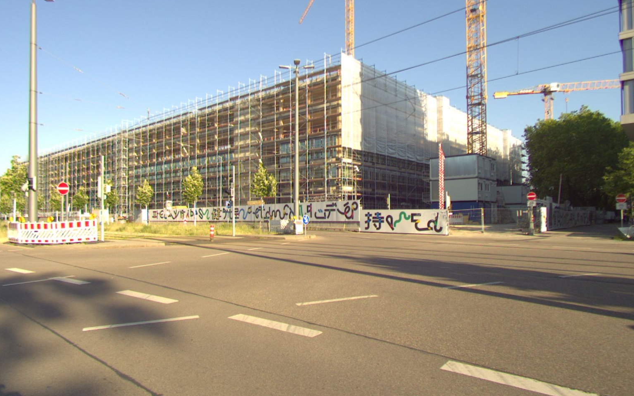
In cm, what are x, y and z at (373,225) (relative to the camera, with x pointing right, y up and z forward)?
(521, -242, 3840)

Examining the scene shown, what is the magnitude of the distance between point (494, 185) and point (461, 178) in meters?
7.17

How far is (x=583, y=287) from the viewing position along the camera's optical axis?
24.4 ft

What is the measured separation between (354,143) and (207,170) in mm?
30848

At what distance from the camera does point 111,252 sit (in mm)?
15662

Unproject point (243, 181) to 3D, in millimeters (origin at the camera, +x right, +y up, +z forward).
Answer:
(-12154, 2707, 67381)

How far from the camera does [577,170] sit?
7937 cm

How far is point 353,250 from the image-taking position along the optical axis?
15972 mm

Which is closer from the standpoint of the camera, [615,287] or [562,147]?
[615,287]

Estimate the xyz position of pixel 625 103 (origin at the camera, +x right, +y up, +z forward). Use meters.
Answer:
(25.89, 7.74, 36.15)

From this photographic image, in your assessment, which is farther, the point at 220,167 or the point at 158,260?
the point at 220,167

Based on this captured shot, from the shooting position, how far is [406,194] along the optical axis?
65289mm

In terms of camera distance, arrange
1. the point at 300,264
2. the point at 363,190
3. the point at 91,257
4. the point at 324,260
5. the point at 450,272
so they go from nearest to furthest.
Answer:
1. the point at 450,272
2. the point at 300,264
3. the point at 324,260
4. the point at 91,257
5. the point at 363,190

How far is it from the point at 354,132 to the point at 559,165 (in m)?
47.2

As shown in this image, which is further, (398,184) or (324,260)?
(398,184)

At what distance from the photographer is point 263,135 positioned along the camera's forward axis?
66758mm

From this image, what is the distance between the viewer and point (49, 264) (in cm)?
1186

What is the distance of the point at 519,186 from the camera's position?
64351 millimetres

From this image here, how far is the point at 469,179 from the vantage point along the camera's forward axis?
51942 millimetres

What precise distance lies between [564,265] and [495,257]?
2519 mm

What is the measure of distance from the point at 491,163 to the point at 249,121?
35.6 metres

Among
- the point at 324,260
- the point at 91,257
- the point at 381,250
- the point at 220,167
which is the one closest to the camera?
the point at 324,260

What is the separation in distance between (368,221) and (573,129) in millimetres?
63928
